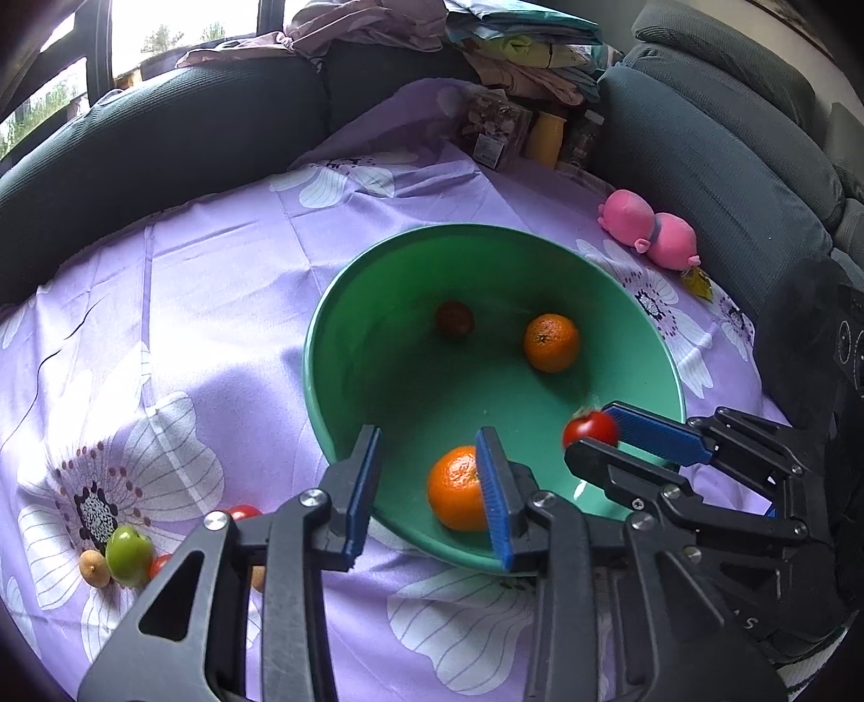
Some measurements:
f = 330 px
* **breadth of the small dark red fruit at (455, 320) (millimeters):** 28
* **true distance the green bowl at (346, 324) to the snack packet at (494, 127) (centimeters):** 44
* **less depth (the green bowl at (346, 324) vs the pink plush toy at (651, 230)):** green bowl
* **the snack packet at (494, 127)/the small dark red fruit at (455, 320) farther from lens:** snack packet
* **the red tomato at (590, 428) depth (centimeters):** 12
